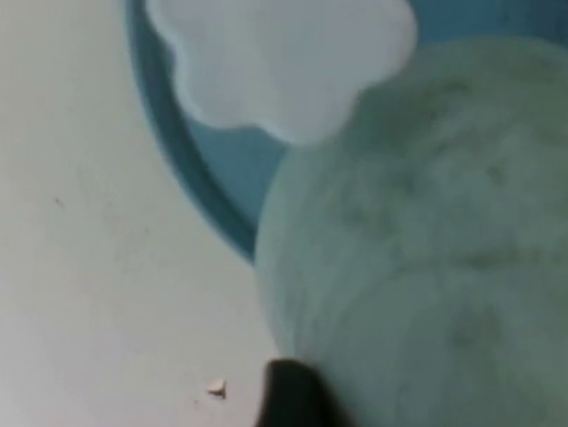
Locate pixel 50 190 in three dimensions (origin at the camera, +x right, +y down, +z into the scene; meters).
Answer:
(-0.072, -0.007, 0.260)

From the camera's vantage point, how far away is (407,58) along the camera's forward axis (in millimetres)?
114

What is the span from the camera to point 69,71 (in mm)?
251

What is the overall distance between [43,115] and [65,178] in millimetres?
20

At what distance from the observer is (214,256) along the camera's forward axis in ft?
0.87

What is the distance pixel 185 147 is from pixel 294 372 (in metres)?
0.15

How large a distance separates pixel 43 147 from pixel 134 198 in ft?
0.10

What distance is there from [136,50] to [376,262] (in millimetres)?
159

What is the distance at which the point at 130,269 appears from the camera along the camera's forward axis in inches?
10.46

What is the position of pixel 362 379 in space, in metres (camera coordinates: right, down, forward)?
(0.009, 0.019, 0.101)

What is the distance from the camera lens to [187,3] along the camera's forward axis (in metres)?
0.11

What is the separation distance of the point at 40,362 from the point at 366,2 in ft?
0.66

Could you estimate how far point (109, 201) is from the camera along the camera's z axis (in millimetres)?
260

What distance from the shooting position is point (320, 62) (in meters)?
0.11

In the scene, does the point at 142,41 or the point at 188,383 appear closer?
the point at 142,41

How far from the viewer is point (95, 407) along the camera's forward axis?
277mm

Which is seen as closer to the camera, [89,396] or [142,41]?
[142,41]

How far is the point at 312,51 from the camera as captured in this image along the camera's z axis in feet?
0.37

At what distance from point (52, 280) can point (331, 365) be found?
0.18 meters

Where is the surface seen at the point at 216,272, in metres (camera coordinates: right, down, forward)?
(-0.021, 0.018, 0.266)
